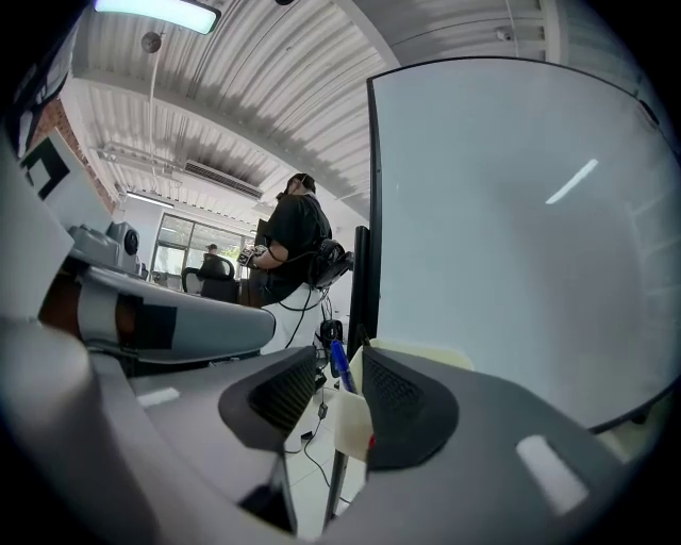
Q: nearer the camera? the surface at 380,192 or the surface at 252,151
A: surface at 380,192
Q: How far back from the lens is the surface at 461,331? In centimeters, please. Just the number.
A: 16.4
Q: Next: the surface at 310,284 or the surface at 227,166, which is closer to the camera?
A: surface at 310,284
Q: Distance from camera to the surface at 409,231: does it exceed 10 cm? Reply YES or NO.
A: YES.
